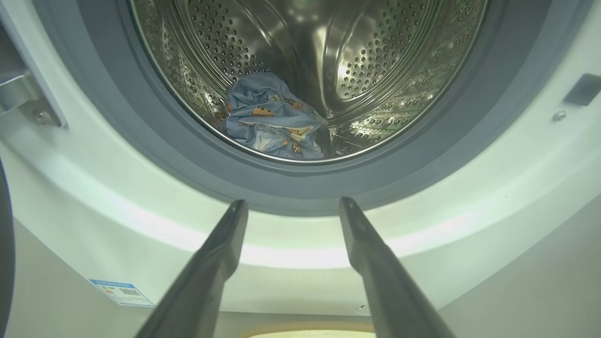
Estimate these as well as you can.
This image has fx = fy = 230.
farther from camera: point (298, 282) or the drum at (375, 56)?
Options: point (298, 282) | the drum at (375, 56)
the drum at (375, 56)

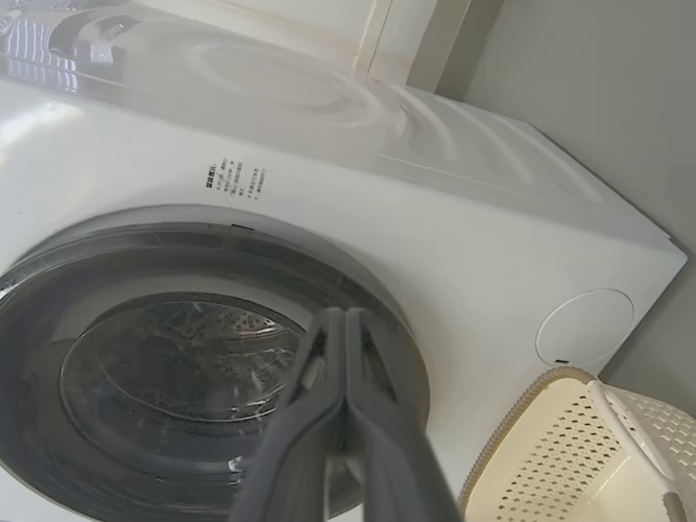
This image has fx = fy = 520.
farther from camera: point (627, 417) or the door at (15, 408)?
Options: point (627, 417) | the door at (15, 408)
the door at (15, 408)

